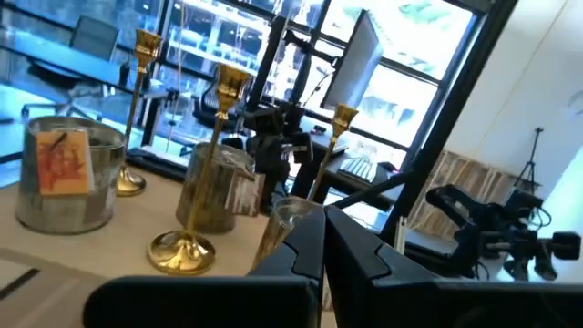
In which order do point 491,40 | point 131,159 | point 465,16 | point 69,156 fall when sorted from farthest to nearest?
1. point 465,16
2. point 131,159
3. point 491,40
4. point 69,156

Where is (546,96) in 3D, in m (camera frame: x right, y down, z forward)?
(2.368, -0.666, 2.739)

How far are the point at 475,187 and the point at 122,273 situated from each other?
146.61 inches

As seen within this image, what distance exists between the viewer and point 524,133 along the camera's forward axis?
9.375 feet

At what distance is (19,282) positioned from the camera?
1.220ft

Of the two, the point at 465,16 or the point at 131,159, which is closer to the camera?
the point at 131,159

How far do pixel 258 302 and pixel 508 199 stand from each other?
3.029ft

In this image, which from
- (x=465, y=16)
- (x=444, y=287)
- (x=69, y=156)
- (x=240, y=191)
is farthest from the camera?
(x=465, y=16)

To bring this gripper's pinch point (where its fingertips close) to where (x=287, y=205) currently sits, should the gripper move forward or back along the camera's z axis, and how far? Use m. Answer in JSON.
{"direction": "forward", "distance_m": 0.175}

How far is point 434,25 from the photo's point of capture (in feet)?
10.68

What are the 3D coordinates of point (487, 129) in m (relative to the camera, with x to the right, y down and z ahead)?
(1.979, -0.380, 2.986)

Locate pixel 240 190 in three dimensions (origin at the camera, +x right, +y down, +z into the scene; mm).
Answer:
(-61, 28, 342)

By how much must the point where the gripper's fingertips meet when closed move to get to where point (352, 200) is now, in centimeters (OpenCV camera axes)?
(14.4, 7.0, 66.5)

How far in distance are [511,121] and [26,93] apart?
470.6cm

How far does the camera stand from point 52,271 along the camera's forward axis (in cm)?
24.4

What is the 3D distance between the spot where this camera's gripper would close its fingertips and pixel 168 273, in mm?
224

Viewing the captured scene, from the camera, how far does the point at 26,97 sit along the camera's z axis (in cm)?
278.7

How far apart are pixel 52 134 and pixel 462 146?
3.54m

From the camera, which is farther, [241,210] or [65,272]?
[241,210]

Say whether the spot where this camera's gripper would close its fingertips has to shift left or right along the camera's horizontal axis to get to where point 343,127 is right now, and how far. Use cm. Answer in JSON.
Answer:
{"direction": "right", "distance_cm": 5.1}

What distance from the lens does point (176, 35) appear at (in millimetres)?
3372

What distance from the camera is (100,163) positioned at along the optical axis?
270mm

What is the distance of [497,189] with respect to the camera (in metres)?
3.19

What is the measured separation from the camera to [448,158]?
3.35m

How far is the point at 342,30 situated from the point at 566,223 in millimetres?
2951

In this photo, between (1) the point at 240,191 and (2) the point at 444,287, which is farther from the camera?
(1) the point at 240,191

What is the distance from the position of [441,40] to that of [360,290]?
3908mm
